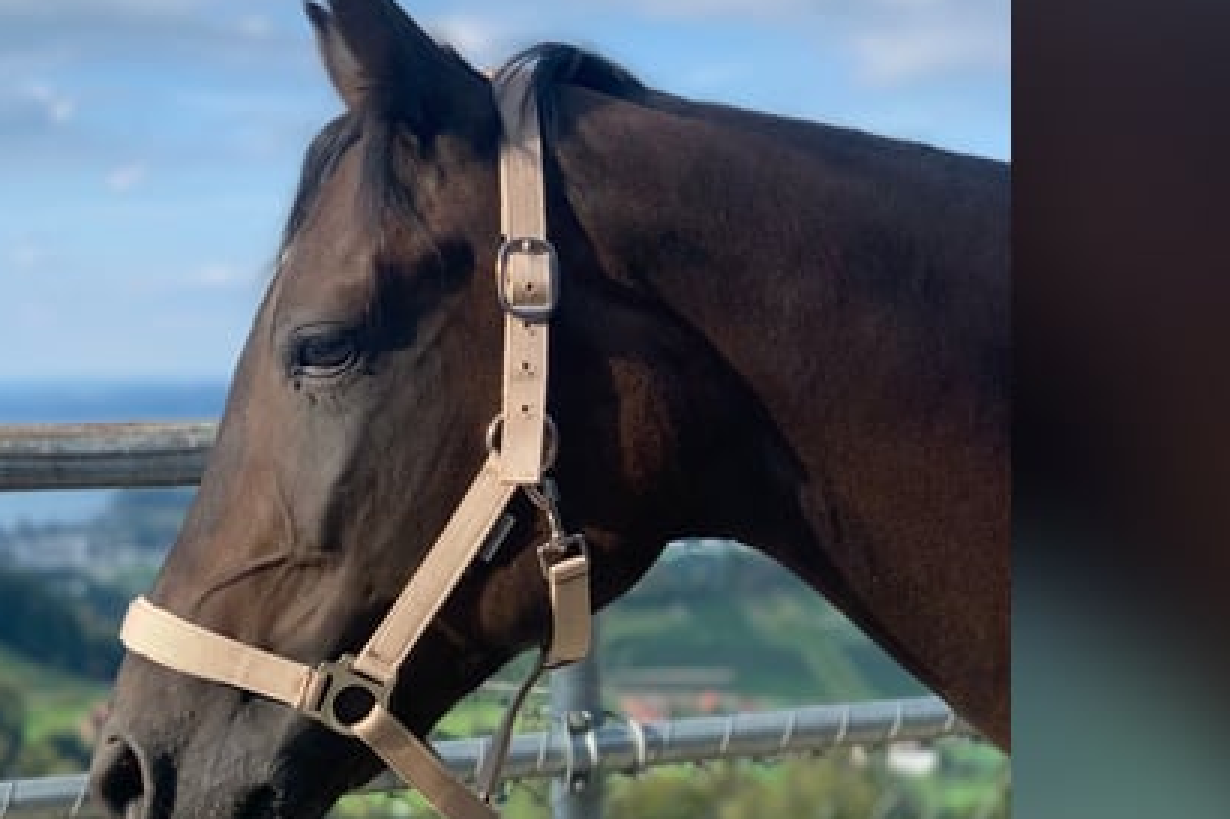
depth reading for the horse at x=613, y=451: 7.4 feet
